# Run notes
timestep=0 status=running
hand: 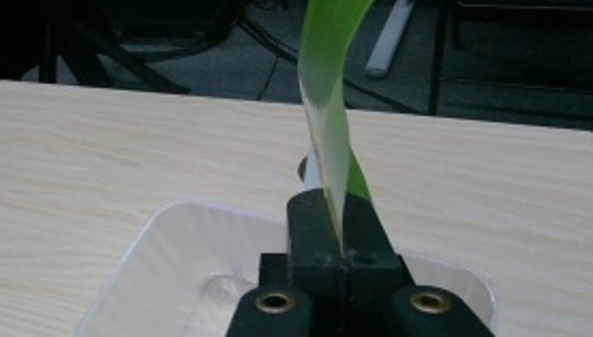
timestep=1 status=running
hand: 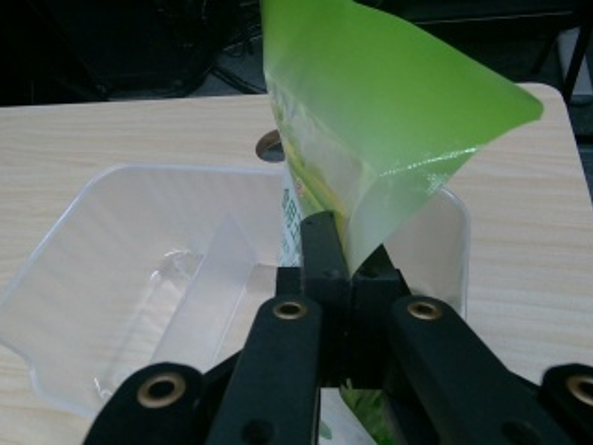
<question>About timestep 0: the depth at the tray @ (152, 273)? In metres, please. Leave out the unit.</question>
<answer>0.34</answer>
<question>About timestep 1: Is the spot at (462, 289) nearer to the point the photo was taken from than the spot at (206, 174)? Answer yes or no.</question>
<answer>yes</answer>
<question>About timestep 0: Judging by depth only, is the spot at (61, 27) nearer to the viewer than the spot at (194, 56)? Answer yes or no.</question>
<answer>yes</answer>
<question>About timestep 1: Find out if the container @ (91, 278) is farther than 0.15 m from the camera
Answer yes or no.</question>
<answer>yes</answer>
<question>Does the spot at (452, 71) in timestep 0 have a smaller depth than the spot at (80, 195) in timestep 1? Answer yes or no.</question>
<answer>no</answer>
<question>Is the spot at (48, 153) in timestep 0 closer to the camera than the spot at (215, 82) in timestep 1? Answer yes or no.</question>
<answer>yes</answer>
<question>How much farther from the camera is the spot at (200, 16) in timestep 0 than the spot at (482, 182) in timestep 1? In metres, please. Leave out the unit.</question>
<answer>1.43</answer>
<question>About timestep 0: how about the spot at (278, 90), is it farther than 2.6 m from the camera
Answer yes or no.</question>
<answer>no</answer>
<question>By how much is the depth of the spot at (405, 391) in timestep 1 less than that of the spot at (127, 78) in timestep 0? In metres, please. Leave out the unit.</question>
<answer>1.73</answer>
